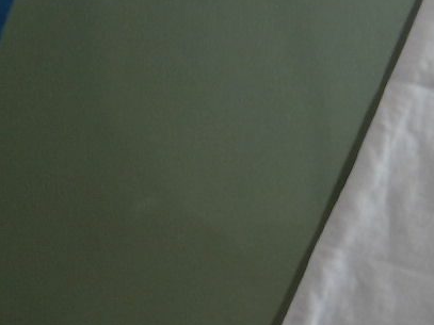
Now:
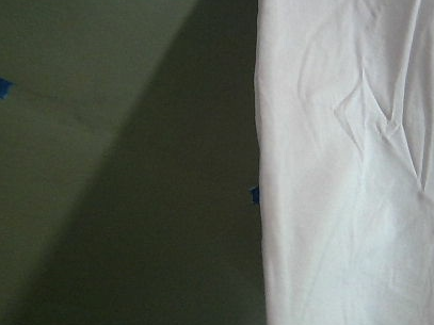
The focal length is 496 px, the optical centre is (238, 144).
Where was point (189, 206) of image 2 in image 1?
out of view
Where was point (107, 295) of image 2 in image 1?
out of view
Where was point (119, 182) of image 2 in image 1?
out of view
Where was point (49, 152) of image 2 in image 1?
out of view
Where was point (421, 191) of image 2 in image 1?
out of view
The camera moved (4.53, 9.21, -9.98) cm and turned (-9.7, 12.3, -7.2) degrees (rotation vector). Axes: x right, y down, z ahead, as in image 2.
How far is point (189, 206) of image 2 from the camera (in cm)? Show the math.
In image 1: out of view, so can't triangulate
Depth by eye ≈ 29.4 cm
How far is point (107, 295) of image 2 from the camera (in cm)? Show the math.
In image 1: out of view, so can't triangulate
Depth by eye ≈ 29.1 cm
